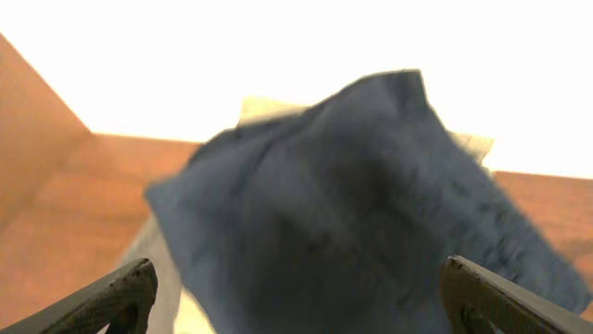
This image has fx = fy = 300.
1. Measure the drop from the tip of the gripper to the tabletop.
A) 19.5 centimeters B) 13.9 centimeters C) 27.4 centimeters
A
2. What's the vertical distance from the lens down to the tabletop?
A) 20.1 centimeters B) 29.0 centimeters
B
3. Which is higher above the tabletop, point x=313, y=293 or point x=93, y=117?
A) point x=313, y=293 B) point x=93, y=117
A
